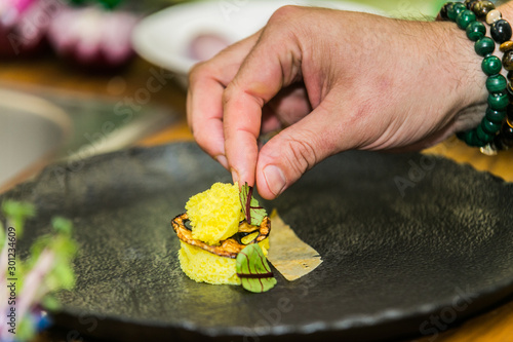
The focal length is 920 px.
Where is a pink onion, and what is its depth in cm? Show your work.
Pixel: (93, 36)
Opposite edges: (48, 32), (130, 40)
Apparent size = sqrt((130 - 48)^2 + (40 - 32)^2) = 82 px
Actual size: about 6.6 cm
Depth = focal length * actual size / apparent size = 920 * 6.6 / 82 = 74.0 cm
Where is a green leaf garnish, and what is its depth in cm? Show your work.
Pixel: (254, 269)
Opposite edges: (245, 248), (263, 291)
Apparent size = sqrt((263 - 245)^2 + (291 - 248)^2) = 47 px
Actual size: about 2.1 cm
Depth = focal length * actual size / apparent size = 920 * 2.1 / 47 = 41.1 cm
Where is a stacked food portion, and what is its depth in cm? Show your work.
Pixel: (224, 236)
Opposite edges: (208, 189), (240, 283)
Apparent size = sqrt((240 - 208)^2 + (283 - 189)^2) = 99 px
Actual size: about 4.7 cm
Depth = focal length * actual size / apparent size = 920 * 4.7 / 99 = 43.7 cm
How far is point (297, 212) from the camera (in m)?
0.51
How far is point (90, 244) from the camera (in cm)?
47.5
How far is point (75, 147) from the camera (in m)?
0.64
